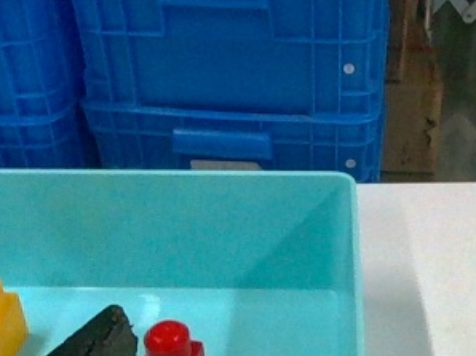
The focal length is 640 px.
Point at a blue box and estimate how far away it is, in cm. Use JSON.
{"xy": [192, 32], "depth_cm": 62.9}
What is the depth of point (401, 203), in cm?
60.3
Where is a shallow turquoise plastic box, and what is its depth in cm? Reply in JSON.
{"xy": [246, 256], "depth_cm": 47.4}
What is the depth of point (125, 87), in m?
0.667
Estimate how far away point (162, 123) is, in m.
0.678
